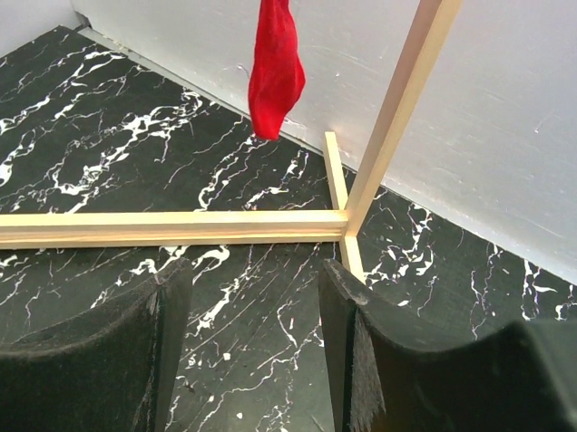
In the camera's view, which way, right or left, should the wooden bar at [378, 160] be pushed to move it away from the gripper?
Right
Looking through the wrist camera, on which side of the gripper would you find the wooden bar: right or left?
Right
